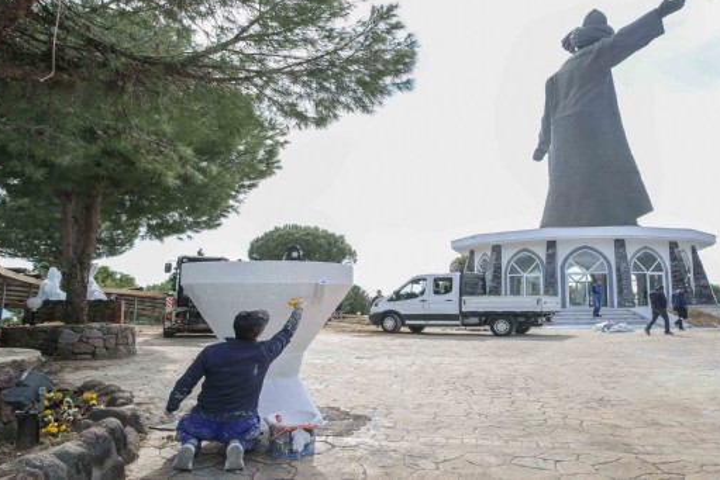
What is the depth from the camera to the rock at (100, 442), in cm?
319.2
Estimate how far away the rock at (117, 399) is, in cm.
507.2
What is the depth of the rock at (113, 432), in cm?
357.6
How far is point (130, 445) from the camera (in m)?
3.762
